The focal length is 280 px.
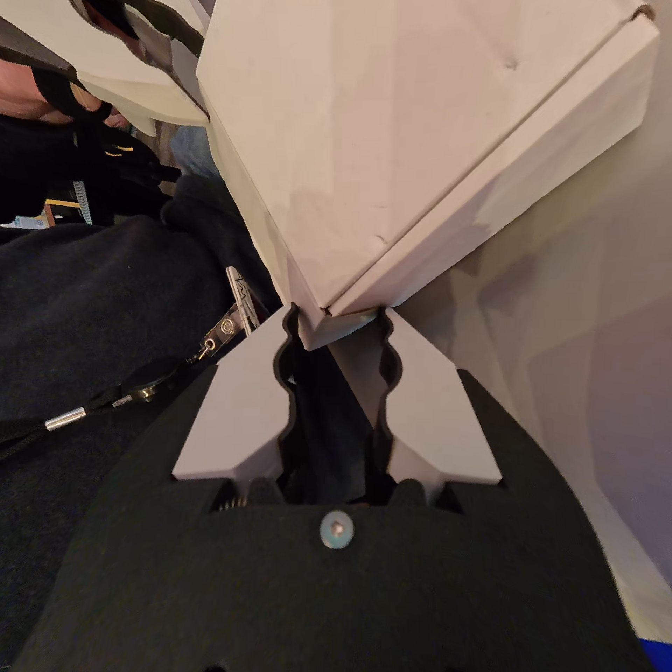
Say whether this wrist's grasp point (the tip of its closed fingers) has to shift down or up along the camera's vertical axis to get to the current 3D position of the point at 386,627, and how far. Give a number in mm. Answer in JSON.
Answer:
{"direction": "down", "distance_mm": 56}

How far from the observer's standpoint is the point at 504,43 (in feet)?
0.208

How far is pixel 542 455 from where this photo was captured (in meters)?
0.066

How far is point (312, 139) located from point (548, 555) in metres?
0.132

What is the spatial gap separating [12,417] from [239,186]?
16.5 centimetres

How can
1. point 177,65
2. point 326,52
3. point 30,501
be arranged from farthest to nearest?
point 177,65
point 30,501
point 326,52

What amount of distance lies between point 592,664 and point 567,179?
127 millimetres

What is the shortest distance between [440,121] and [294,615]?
0.109 m

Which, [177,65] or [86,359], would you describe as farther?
[177,65]

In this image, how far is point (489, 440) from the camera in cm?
7.0

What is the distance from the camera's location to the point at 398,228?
0.089 m

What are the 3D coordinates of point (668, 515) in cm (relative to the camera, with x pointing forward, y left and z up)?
(9.7, -11.4, -6.2)

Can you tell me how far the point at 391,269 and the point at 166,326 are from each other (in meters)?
0.167

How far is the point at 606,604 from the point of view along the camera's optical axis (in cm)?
4.5

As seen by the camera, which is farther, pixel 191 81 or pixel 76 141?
pixel 76 141

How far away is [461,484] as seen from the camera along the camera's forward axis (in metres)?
0.061

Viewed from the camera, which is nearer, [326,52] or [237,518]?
[237,518]

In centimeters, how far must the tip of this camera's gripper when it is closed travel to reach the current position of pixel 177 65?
23.4

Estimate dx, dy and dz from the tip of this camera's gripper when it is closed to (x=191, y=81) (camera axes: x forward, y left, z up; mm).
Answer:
(68, 114, 185)

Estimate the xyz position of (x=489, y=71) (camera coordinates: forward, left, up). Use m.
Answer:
(0.066, -0.036, 0.062)

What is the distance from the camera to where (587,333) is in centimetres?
10.3

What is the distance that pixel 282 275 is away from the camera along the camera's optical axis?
141mm

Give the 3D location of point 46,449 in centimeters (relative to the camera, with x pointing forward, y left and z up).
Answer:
(14.4, 14.7, -5.8)

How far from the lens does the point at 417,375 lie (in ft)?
0.295

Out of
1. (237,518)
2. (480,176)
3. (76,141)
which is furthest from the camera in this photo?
(76,141)

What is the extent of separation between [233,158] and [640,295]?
0.585ft

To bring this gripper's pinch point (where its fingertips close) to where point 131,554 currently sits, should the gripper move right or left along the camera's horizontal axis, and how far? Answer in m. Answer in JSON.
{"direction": "left", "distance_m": 0.037}
